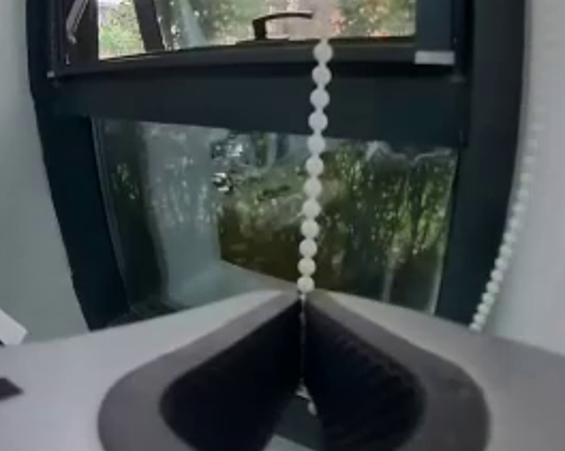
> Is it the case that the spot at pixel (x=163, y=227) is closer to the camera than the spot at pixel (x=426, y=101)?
no
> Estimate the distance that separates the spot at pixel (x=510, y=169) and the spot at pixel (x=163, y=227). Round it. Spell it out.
eighty-two centimetres
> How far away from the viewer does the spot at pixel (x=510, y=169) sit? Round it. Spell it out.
twenty centimetres
